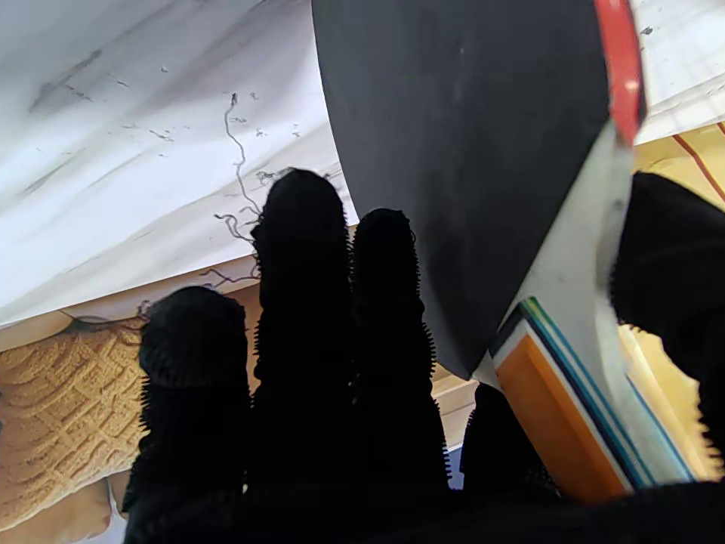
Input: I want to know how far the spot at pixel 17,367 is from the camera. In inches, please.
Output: 19.6 inches.
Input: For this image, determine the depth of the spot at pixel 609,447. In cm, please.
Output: 6.8 centimeters.
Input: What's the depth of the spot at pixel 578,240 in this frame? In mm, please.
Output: 69 millimeters.
